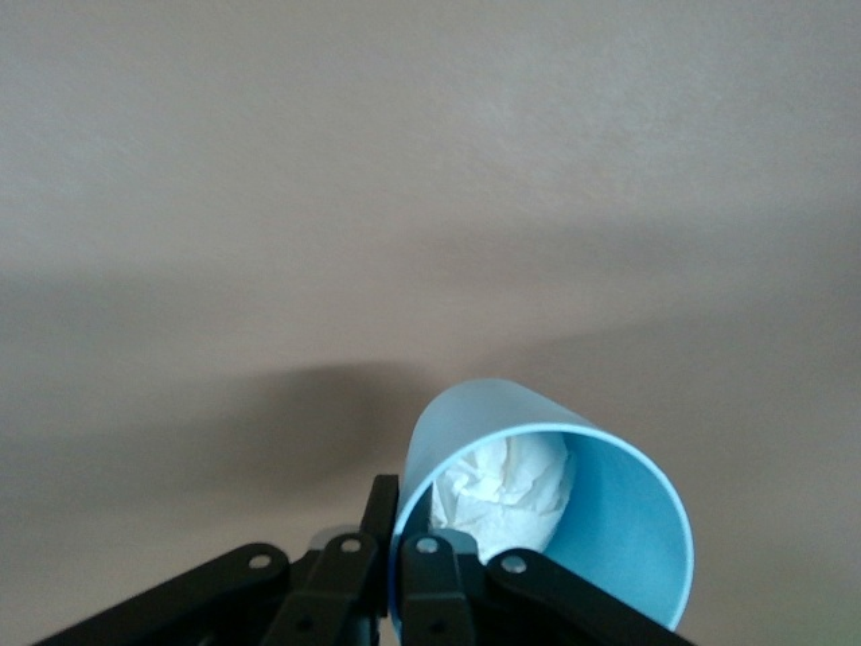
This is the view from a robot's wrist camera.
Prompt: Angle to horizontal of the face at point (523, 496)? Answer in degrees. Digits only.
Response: 15

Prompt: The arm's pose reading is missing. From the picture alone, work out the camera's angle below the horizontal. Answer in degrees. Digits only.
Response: 74

